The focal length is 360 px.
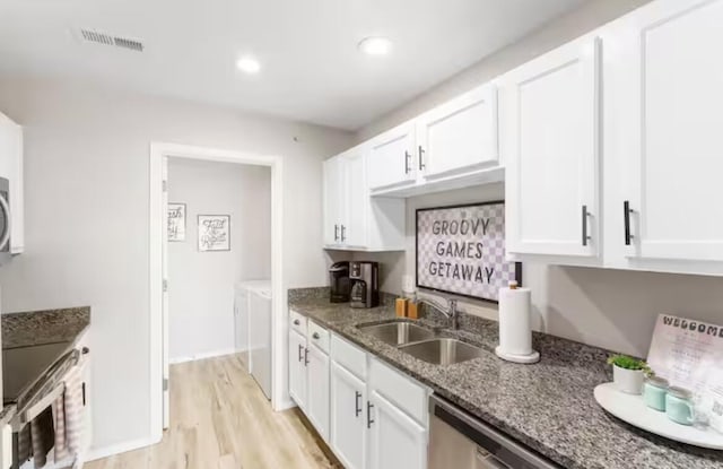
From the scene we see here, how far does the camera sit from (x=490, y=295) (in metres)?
2.02

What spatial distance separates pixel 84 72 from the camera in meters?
2.24

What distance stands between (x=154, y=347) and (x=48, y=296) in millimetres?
726

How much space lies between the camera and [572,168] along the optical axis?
1.29 metres

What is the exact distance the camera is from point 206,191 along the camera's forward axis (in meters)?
4.41

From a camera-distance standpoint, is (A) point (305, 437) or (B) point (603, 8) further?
(A) point (305, 437)

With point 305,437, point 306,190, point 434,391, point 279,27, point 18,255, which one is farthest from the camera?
point 306,190

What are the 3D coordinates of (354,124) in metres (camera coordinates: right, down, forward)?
(-0.07, -1.00, 3.24)

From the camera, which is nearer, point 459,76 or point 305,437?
point 459,76

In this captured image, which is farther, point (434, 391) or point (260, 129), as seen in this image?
point (260, 129)

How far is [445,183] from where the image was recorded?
77.8 inches

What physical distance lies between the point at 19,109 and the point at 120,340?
5.35 feet

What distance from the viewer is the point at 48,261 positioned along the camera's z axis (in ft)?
7.52

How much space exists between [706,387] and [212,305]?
450 centimetres

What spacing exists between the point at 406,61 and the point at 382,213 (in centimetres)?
104

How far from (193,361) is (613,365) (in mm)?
4332

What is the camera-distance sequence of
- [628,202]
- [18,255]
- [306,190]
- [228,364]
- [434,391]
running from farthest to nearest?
[228,364]
[306,190]
[18,255]
[434,391]
[628,202]

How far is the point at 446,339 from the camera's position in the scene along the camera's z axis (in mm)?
2070

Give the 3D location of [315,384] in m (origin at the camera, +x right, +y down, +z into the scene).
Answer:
(-0.33, 1.08, 2.56)

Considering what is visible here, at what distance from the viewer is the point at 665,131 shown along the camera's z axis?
1052 millimetres

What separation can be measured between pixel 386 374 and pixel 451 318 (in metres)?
0.65

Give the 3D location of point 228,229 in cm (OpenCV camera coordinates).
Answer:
(-170, -6, 455)

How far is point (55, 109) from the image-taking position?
2.33m
